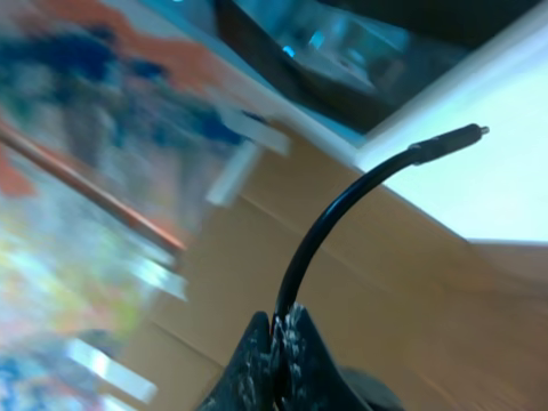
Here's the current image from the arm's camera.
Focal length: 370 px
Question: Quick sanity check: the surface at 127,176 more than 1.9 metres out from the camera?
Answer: No

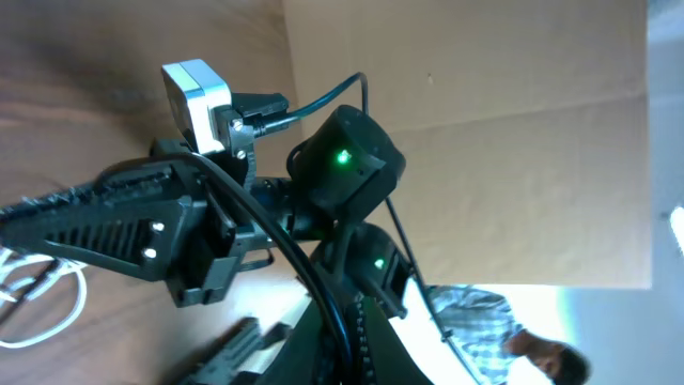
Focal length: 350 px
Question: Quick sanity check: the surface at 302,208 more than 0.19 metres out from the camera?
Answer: Yes

